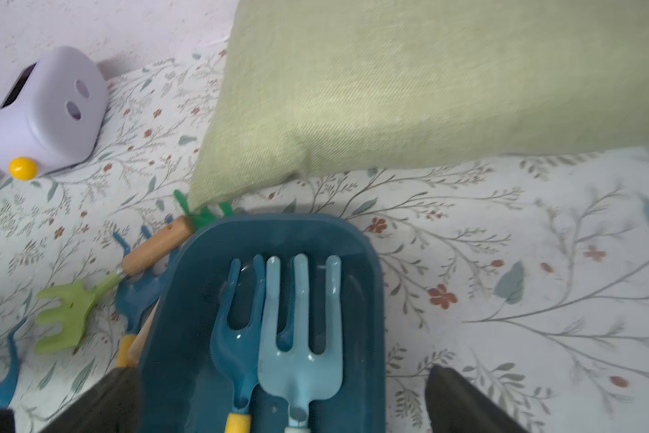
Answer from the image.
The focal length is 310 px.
**Please give the horizontal and the vertical move that line up the jaws with the cushion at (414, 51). Report lengths in millimetres. Count left and up as positive.**
-91, 83

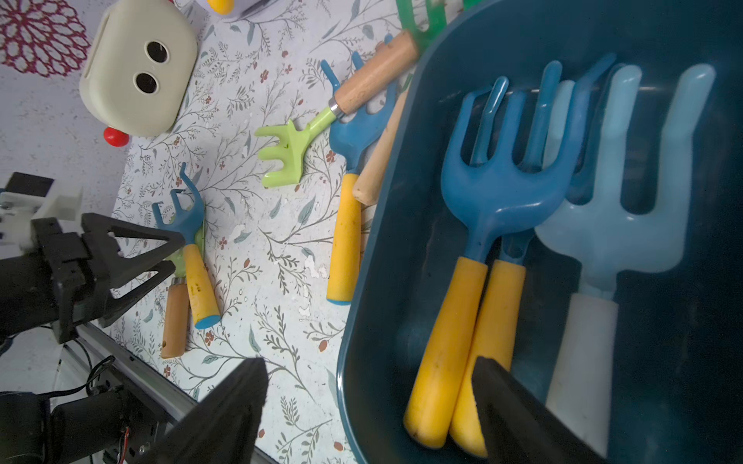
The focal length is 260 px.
**Please give the horizontal and the vertical move that line up the jaws with the dark teal storage box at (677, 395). Report lengths in millimetres. Positive means left and up.**
-146, -34

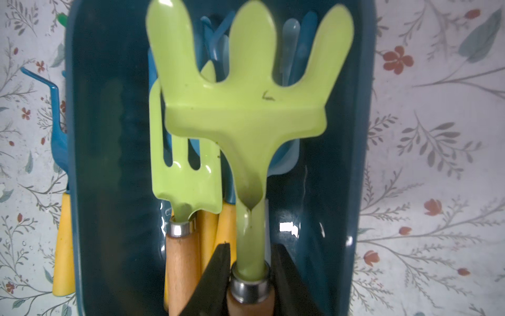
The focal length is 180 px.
**Please give the horizontal and the vertical move that line up the jaws with the dark teal storage box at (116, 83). Report lengths in millimetres. Count left and up as positive.**
98, 74

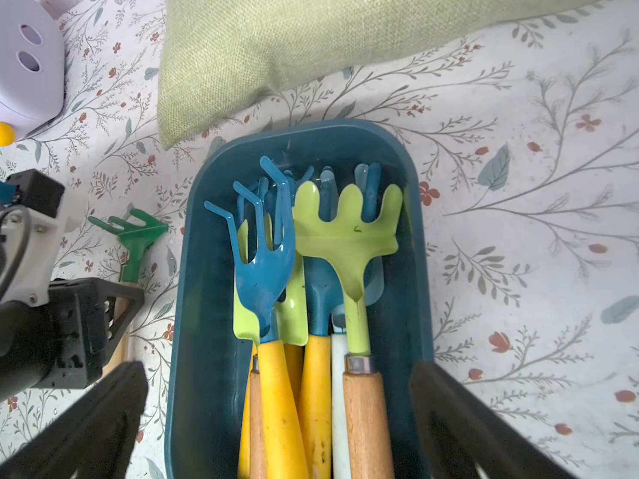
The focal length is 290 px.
**Please give the horizontal and the vertical move that line up the jaws with the green cushion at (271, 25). Report lengths in millimetres. Use signs: + is left and up.**
6, 108

